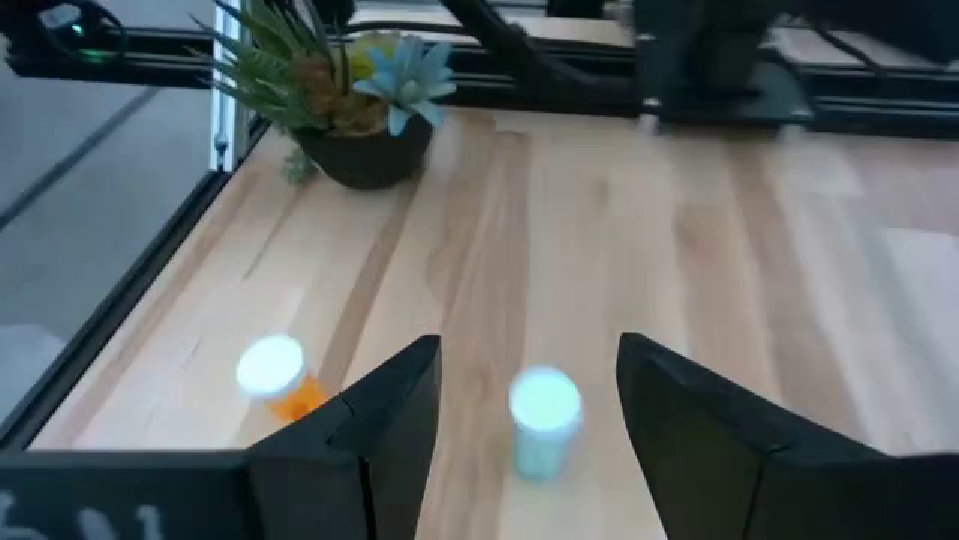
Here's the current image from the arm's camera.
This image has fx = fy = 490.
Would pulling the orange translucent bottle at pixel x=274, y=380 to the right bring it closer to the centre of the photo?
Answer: yes
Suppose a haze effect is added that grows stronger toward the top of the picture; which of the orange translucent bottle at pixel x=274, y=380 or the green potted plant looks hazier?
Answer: the green potted plant
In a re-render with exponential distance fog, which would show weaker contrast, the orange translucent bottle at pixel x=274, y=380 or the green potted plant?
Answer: the green potted plant
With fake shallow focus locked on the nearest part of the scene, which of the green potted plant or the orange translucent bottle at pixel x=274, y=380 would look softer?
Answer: the green potted plant
